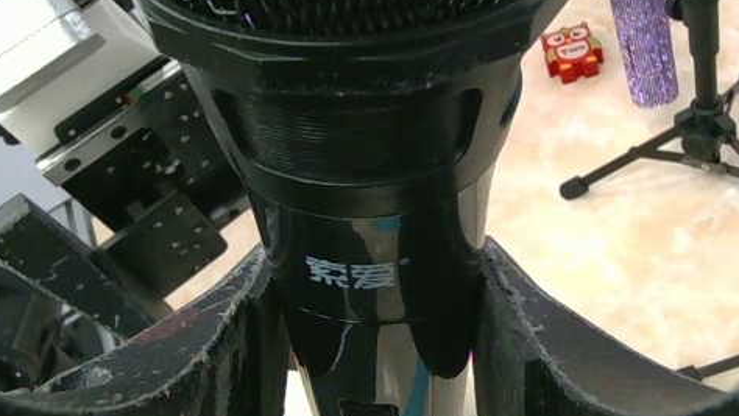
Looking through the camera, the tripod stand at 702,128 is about 48.0 cm away.
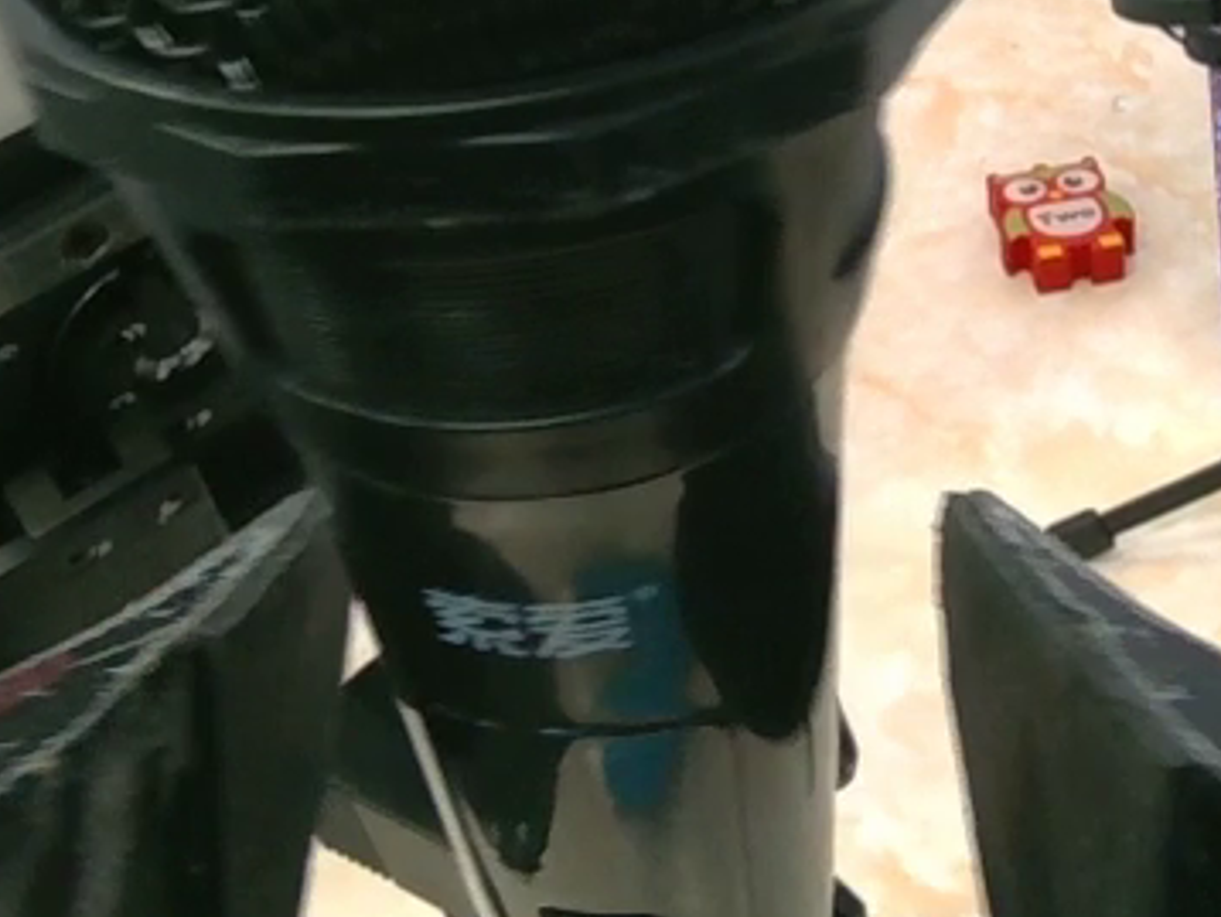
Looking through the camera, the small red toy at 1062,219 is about 61.4 cm away.
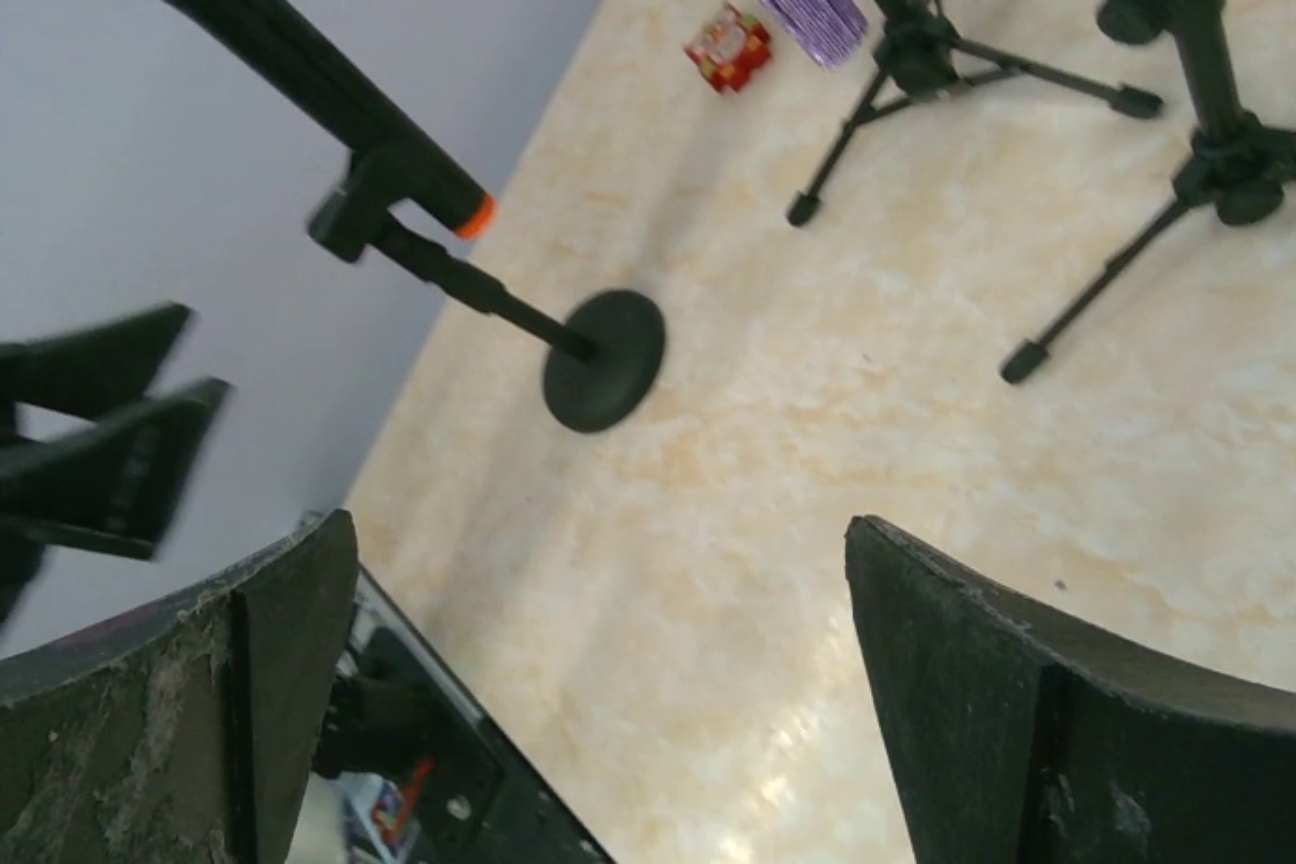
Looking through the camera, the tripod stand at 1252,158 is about 31.9 cm away.
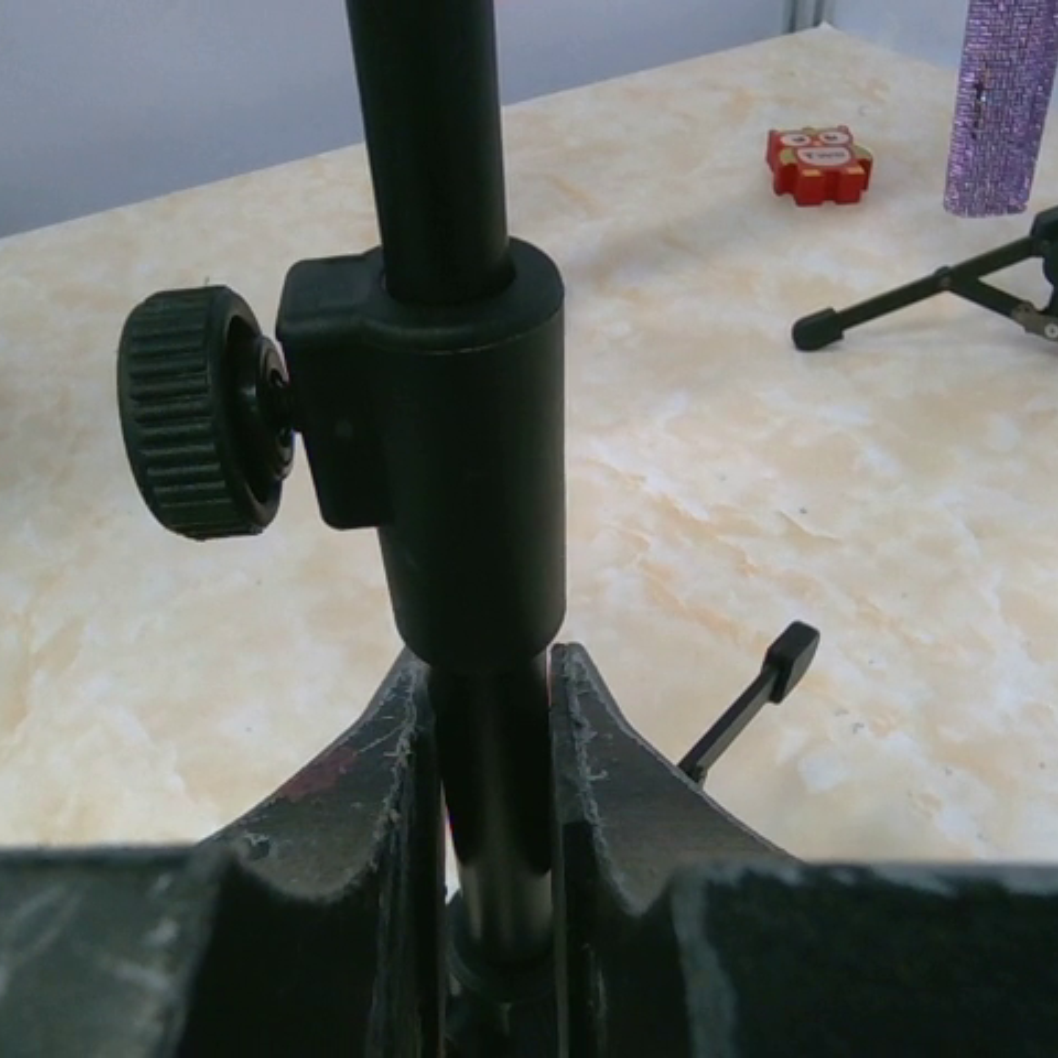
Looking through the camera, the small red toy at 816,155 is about 55.4 cm away.
